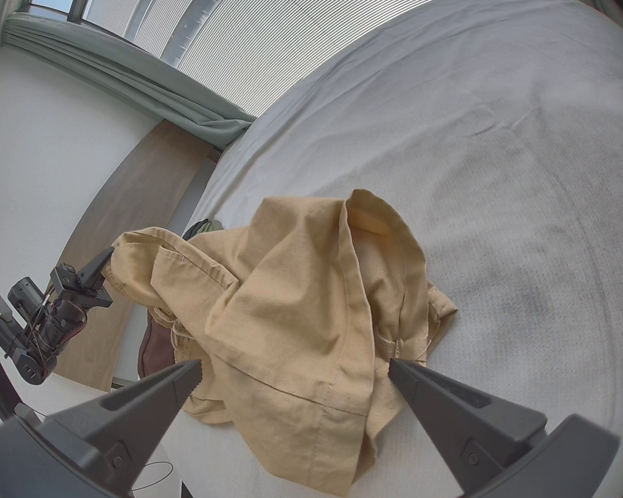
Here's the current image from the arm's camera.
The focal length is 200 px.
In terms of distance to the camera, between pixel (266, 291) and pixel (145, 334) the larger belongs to pixel (145, 334).
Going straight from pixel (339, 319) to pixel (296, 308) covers 0.025 meters.
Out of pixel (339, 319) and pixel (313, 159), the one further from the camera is pixel (313, 159).
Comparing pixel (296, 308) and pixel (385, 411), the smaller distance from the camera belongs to pixel (385, 411).
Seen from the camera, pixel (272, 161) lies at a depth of 0.431 meters.
